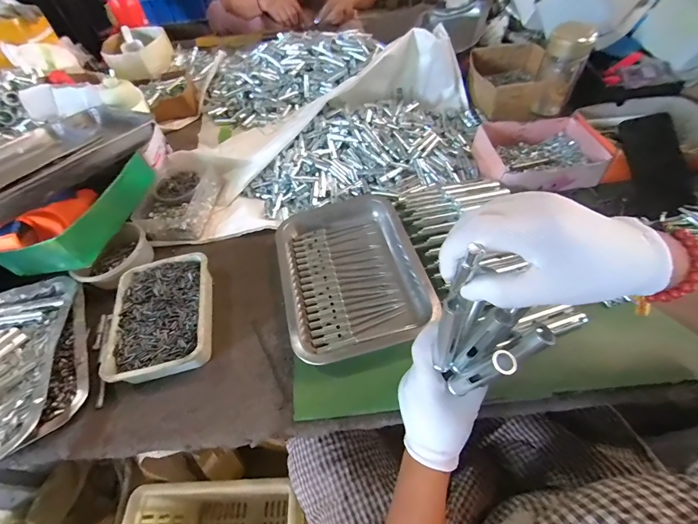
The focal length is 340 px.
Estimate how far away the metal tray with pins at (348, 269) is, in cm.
49.5
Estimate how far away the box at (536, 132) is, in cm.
57.8
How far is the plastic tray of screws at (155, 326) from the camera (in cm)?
47.0
